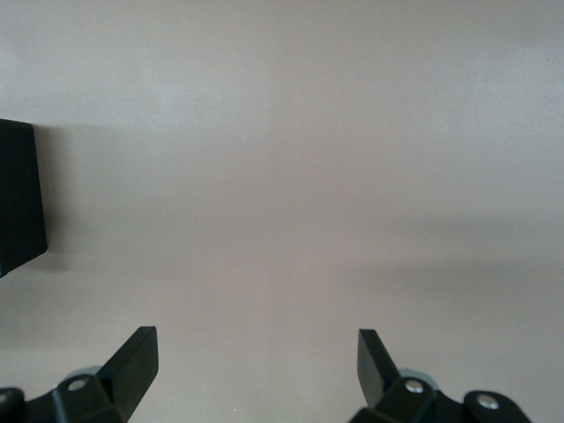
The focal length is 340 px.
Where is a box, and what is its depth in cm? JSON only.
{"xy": [18, 198], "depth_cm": 52.6}
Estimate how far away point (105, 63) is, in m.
0.523
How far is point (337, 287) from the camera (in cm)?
56.4
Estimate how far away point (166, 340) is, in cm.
61.6
